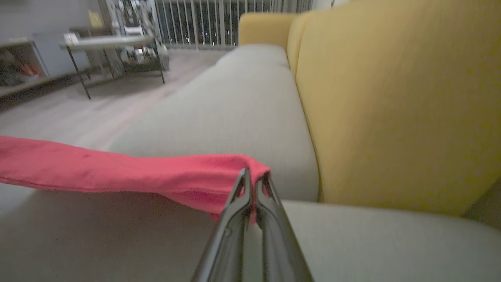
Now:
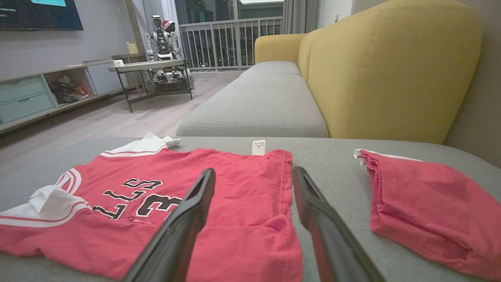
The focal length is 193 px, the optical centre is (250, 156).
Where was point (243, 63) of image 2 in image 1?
[227, 42]
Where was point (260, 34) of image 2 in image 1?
[246, 9]
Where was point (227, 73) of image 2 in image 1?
[209, 53]
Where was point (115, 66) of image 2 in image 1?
[67, 44]
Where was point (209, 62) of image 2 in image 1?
[189, 39]
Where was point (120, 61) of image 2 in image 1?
[73, 36]
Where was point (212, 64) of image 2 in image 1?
[192, 41]
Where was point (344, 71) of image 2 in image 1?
[350, 94]
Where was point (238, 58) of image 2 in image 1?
[221, 35]
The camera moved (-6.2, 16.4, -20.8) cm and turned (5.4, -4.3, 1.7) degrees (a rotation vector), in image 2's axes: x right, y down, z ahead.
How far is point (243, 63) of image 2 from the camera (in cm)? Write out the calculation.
In image 1: (227, 42)
Lens distortion: small
Corrected for the turn = (227, 42) rotated by (-5.4, 4.3, -1.7) degrees = (239, 66)
Shift in x = 239 − 243 = -4 px, too small to triangulate
Depth ≈ 383.1 cm
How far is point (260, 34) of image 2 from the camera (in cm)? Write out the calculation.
In image 1: (246, 9)
Lens distortion: small
Corrected for the turn = (246, 9) rotated by (-5.4, 4.3, -1.7) degrees = (256, 36)
Shift in x = 256 − 260 = -4 px, too small to triangulate
Depth ≈ 352.6 cm
